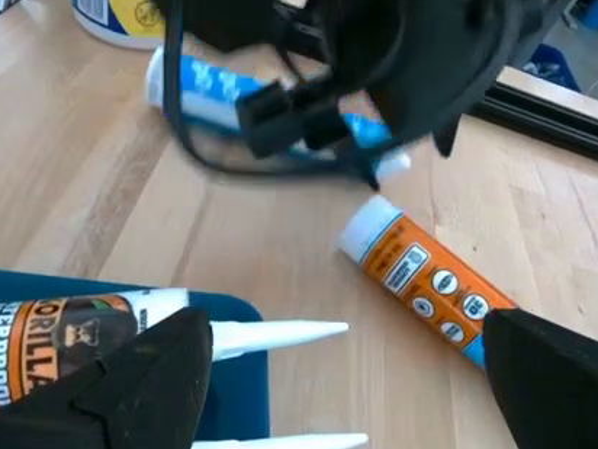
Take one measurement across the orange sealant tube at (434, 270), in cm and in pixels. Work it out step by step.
True span ≈ 4.6 cm
Endpoints: (408, 305), (450, 252)
Apparent span = sqrt((450 - 408)^2 + (305 - 252)^2) = 68 px
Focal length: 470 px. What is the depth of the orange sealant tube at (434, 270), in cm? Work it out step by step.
Depth = focal length * true span / apparent span = 470 * 4.6 / 68 = 31.8 cm
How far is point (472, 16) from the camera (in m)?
0.193
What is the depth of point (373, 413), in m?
0.281
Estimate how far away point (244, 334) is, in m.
0.203
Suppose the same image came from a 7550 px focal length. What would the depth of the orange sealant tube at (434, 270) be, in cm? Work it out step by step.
Depth = focal length * true span / apparent span = 7550 * 4.6 / 68 = 510.7 cm
